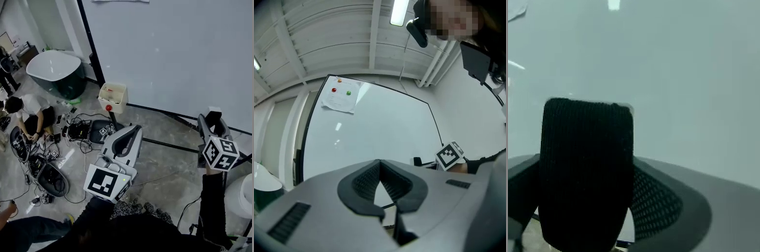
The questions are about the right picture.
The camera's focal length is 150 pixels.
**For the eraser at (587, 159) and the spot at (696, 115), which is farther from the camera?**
the spot at (696, 115)

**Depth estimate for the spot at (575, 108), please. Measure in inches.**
3 inches

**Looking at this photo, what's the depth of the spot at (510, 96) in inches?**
11 inches

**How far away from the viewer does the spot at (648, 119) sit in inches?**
9 inches

